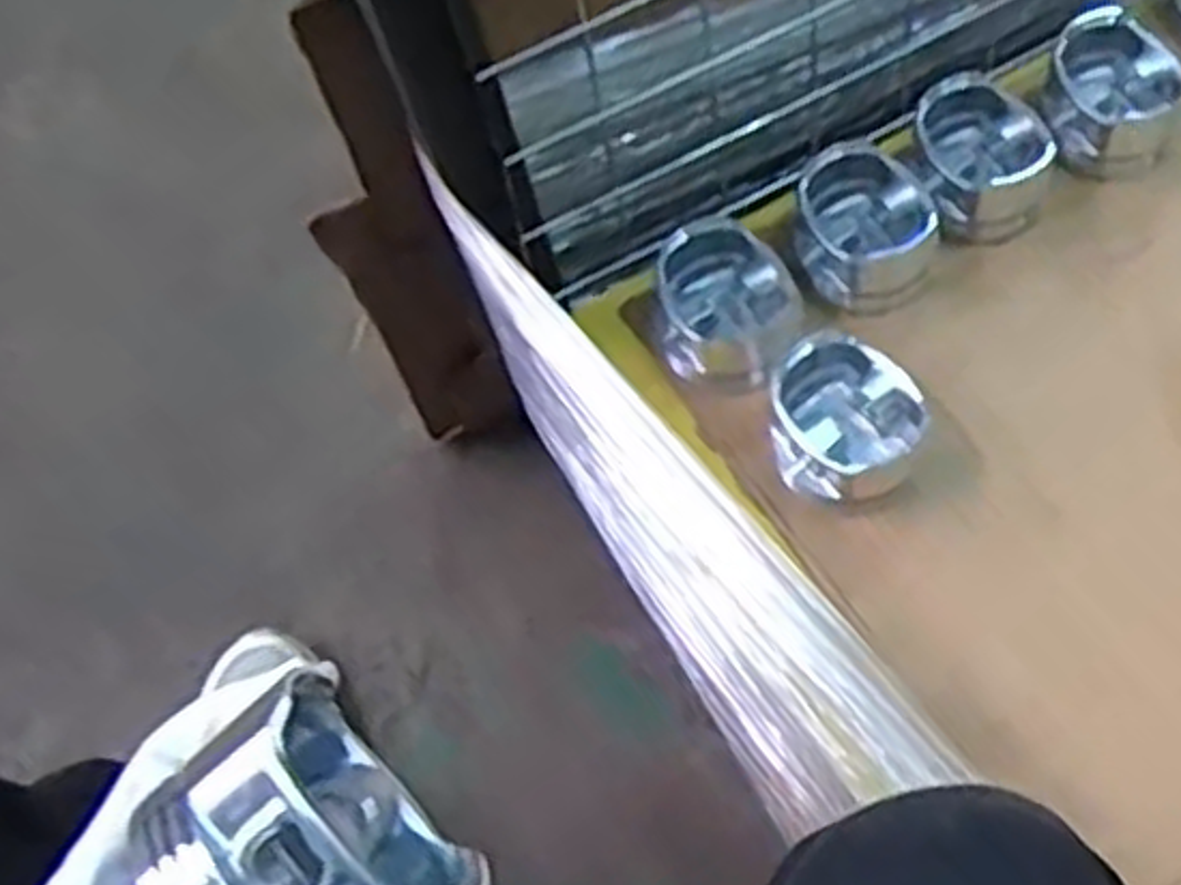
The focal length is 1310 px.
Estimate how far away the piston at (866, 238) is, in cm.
70.0
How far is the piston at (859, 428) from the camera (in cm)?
64.9
